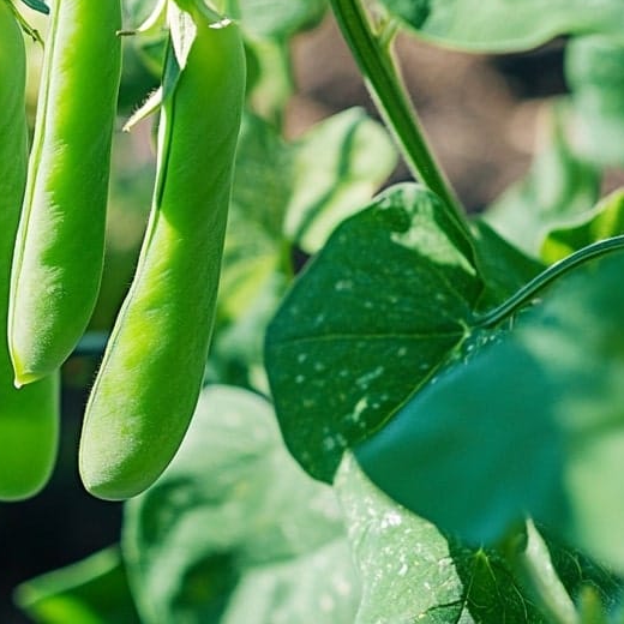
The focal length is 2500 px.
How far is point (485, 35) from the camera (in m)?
0.328
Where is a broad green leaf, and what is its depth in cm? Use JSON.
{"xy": [569, 427], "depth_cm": 29.4}
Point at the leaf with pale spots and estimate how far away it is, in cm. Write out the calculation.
Pixel: (366, 324)
Edge pixels: (292, 454), (437, 199)
Size in pixels = √((437 − 292)² + (454 − 199)²) = 293 px
True size ≈ 5.0 cm
Distance from the camera = focal length × true size / size in pixels = 2500 × 5.0 / 293 = 42.7 cm
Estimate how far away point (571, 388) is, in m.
0.297
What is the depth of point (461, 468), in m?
0.307
